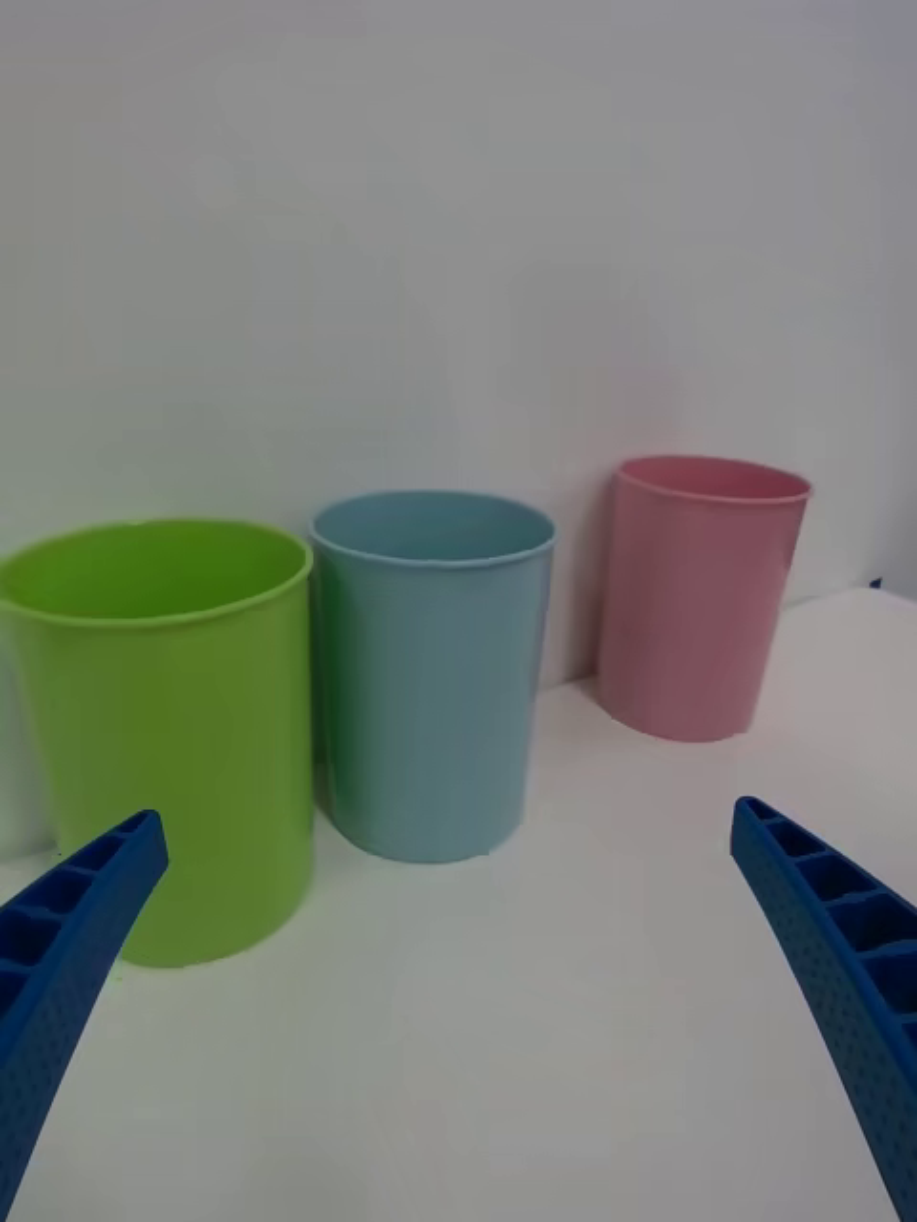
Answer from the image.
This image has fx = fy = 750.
Input: If the camera stays put, does the green bin at x=191, y=676 need to go right or left to end up horizontally centred?
Output: right
Input: Which way, left or right, should the light blue bin at x=430, y=638 be dragged across the image to reach the green bin at x=191, y=676?
Output: left
Input: Robot gripper fingers open to 30 cm: is the light blue bin at x=430, y=638 too wide to fit between them? (Y/N)
Output: N
